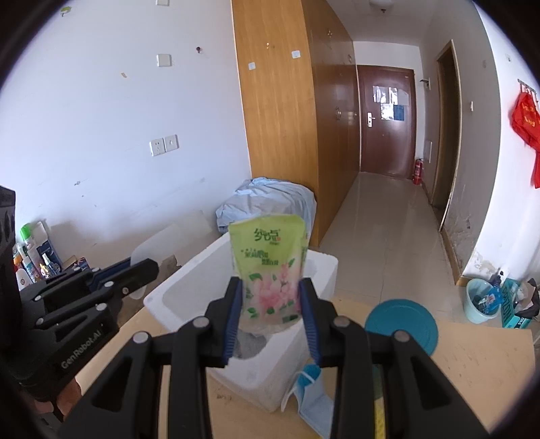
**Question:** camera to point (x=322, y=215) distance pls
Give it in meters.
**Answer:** The camera is separated from point (x=322, y=215) by 1.68 m.

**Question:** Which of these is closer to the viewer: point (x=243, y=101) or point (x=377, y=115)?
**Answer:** For point (x=243, y=101) versus point (x=377, y=115), closer to the camera is point (x=243, y=101).

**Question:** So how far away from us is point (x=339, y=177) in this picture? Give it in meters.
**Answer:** The distance from the camera to point (x=339, y=177) is 2.00 m.

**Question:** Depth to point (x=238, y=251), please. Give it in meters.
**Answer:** The camera sees point (x=238, y=251) at a depth of 0.13 m.

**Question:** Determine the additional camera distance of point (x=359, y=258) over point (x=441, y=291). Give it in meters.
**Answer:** The depth of point (x=359, y=258) exceeds that of point (x=441, y=291) by 0.47 m.

